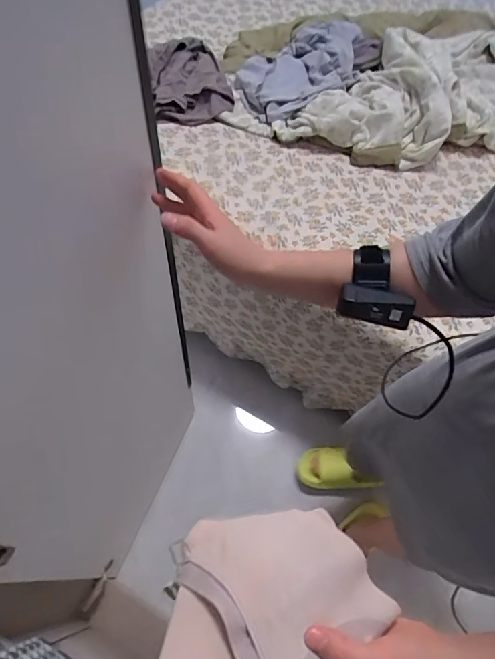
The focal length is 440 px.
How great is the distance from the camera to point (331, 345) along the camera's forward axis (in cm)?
105.9

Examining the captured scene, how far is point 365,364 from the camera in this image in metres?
1.04

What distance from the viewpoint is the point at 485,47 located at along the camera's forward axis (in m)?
1.32

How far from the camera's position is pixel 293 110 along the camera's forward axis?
1.14 m

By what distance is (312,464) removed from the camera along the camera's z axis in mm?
1200

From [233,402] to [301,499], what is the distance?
1.150ft

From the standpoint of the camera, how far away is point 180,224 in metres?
0.42

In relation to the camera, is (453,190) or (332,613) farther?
(453,190)

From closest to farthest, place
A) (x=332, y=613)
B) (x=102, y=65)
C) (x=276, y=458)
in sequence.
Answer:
(x=332, y=613) < (x=102, y=65) < (x=276, y=458)

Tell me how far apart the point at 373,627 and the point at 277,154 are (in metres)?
1.06

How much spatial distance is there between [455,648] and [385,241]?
33.29 inches

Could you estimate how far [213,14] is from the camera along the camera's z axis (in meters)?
1.43

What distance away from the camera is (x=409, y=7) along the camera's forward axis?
1499 mm

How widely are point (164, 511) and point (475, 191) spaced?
1176 millimetres

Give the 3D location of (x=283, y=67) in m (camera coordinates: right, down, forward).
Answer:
(0.100, -0.724, 1.216)

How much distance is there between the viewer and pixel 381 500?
1.17m

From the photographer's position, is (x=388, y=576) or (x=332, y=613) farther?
(x=388, y=576)

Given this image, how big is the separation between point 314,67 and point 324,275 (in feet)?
3.25

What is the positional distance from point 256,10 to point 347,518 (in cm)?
158.1

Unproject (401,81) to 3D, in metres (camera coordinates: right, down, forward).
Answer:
(0.391, -0.632, 1.125)

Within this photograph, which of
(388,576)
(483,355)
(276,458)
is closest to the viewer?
(483,355)

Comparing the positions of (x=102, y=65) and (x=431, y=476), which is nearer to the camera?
(x=102, y=65)

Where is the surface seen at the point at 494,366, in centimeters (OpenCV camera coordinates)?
(31.4, 4.7, 56.1)
